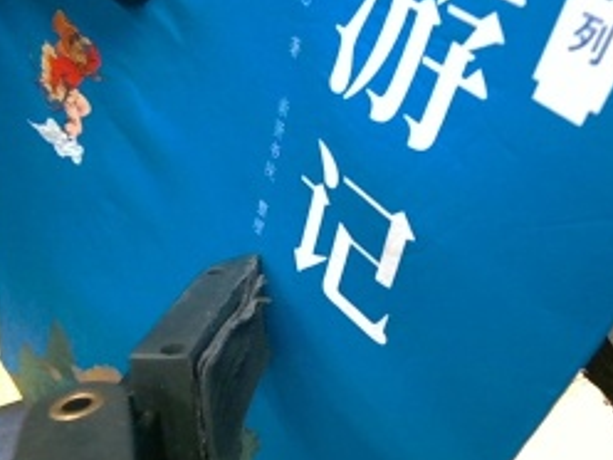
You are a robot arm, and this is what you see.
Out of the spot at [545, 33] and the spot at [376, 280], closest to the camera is the spot at [545, 33].
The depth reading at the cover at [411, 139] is 84mm.
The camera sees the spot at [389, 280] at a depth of 93mm.
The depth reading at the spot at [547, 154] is 69mm.
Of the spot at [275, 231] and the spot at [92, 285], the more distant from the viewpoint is the spot at [92, 285].
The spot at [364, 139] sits 90mm from the camera.
